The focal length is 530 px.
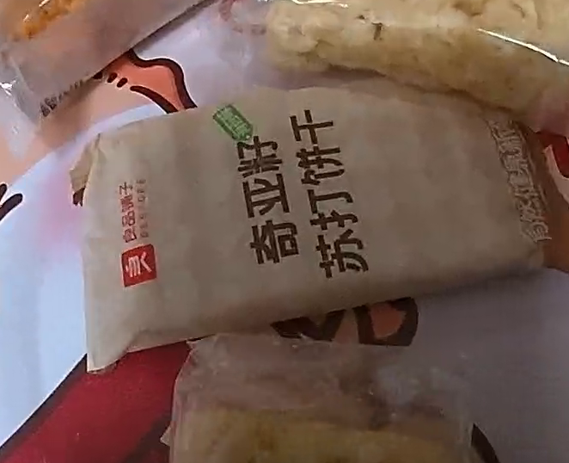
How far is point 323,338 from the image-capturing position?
0.419 ft

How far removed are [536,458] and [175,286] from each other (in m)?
0.099

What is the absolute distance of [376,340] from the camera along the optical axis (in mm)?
127

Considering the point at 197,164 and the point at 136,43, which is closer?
the point at 197,164

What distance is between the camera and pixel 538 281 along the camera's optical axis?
0.428 ft

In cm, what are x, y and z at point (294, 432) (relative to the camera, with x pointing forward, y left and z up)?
(9.1, -0.2, -3.6)

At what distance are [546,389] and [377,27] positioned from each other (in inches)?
3.94

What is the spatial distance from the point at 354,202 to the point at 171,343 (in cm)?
5.7

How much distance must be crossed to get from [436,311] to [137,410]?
0.080m

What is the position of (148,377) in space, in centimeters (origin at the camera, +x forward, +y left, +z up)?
(12.7, 3.5, -3.6)

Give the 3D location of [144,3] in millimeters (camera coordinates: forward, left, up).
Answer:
(148, 42, 71)

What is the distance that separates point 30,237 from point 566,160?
0.160 metres

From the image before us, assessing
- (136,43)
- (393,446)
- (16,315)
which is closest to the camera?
(393,446)

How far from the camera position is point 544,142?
0.145 meters

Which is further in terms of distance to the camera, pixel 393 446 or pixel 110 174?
pixel 110 174

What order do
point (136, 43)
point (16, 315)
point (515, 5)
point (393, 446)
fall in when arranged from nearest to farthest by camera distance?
1. point (393, 446)
2. point (515, 5)
3. point (16, 315)
4. point (136, 43)

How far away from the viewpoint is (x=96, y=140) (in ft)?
0.451

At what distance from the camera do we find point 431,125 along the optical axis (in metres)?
0.132

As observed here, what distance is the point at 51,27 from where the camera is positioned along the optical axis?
133 millimetres

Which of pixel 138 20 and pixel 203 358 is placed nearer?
pixel 203 358

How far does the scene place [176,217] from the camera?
12.6cm

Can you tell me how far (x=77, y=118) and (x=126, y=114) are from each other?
17 mm

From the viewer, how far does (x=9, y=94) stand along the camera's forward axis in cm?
13.6
